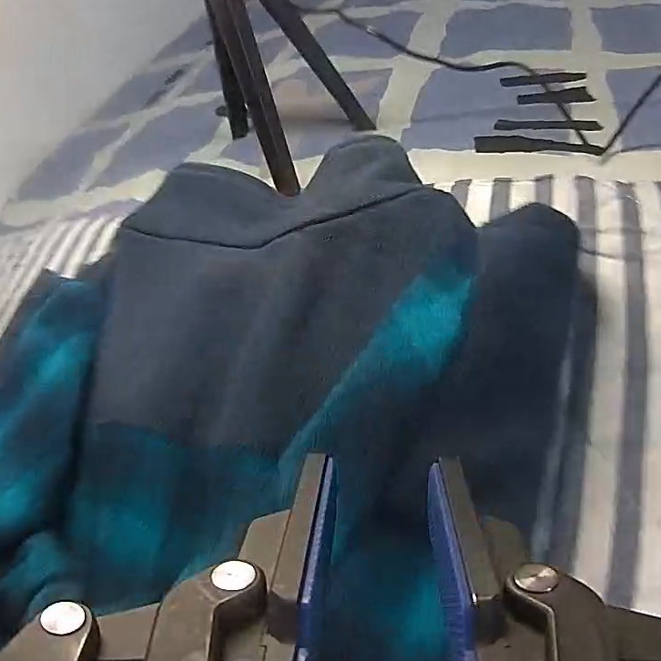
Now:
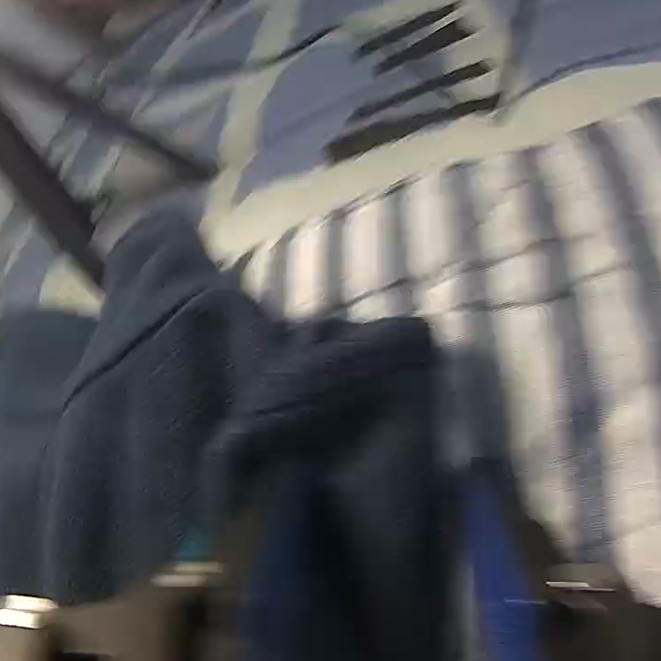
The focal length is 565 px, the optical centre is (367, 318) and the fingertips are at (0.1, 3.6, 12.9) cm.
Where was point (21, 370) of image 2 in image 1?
[205, 208]
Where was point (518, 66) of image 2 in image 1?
[620, 133]
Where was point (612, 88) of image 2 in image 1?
out of view
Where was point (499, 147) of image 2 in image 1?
[604, 176]
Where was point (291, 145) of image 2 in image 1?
[443, 128]
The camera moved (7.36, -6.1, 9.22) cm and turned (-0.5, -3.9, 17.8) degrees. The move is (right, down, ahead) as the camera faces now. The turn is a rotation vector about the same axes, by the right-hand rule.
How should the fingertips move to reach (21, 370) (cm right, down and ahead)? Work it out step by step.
Match in image 1: (205, 208)
Lens distortion: too large to triangulate
Depth by eye: about 22.5 cm
Right of the camera: about -16.0 cm
Down from the camera: about 2.4 cm
Offset = (right, down, depth) - fingertips = (-16.0, 2.4, 22.5) - (0.1, 3.6, 12.9) = (-16.1, -1.2, 9.6) cm
If I closed now, would that point be between the fingertips? no
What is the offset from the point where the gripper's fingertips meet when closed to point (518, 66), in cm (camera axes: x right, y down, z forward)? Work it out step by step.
Match in image 1: (620, 133)
Lens distortion: too large to triangulate
Depth by eye: about 21.2 cm
Right of the camera: about 6.3 cm
Down from the camera: about -10.5 cm
Offset = (right, down, depth) - fingertips = (6.3, -10.5, 21.2) - (0.1, 3.6, 12.9) = (6.2, -14.1, 8.3) cm
If I closed now, would that point be between the fingertips? no
